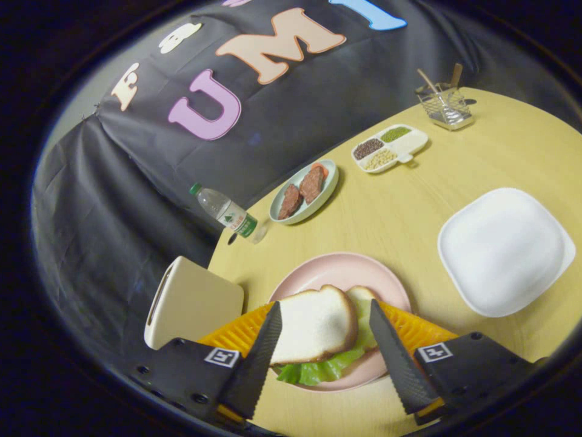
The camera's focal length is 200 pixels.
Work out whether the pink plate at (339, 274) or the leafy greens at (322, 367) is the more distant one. The pink plate.
